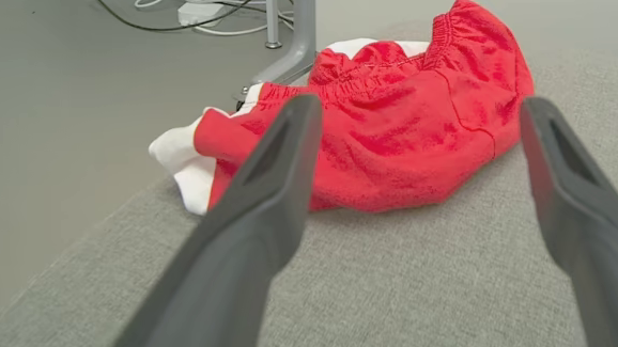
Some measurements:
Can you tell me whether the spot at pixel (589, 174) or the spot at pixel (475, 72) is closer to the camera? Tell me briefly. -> The spot at pixel (589, 174).
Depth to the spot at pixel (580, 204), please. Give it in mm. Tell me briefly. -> It's 73 mm away.
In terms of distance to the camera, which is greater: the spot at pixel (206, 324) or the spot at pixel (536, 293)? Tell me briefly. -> Probably the spot at pixel (536, 293).
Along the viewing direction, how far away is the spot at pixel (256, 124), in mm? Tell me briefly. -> I'd say 304 mm.
